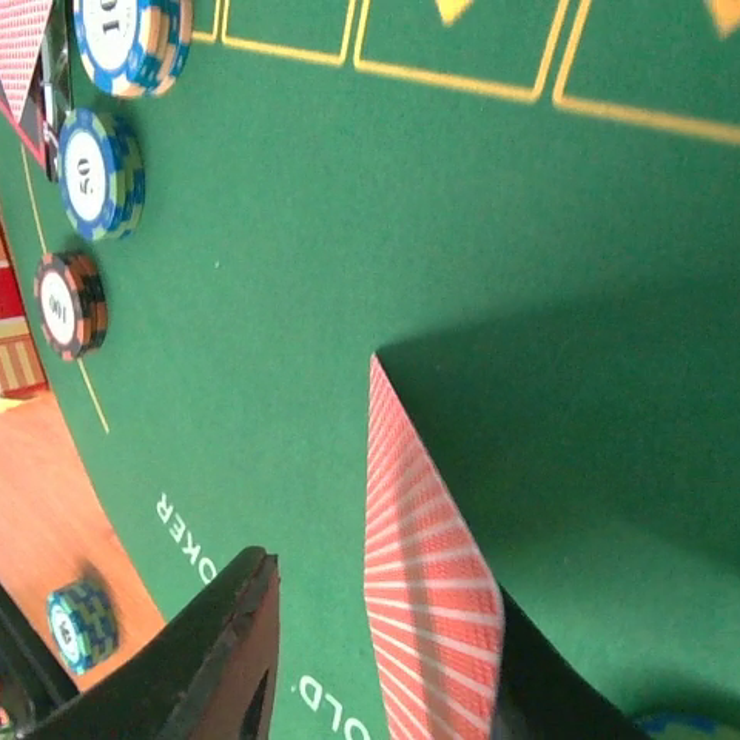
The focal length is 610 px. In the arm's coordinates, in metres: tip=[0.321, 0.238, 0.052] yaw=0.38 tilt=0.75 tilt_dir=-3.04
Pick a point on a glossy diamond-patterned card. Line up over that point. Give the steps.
Glossy diamond-patterned card: pixel (432, 589)
Going straight down, the gripper lands at: (414, 549)
Gap right in the image ≈ 0.012 m
Gap up in the image ≈ 0.002 m
Image right, in the arm's axes = (cos(yaw), sin(yaw)) = (cos(0.38), sin(0.38)) = (0.929, 0.371)
Image up, in the arm's axes = (-sin(yaw), cos(yaw)) = (-0.371, 0.929)
Move = gap right × image right + gap up × image up = 0.012 × (0.929, 0.371) + 0.002 × (-0.371, 0.929) = (0.010, 0.006) m
Goal = tip + move = (0.321, 0.238) + (0.010, 0.006) = (0.331, 0.244) m
Distance to move = √(0.010² + 0.006²) = 0.012 m
Lined up already (within 0.02 m)? 0.012 < 0.02, so yes
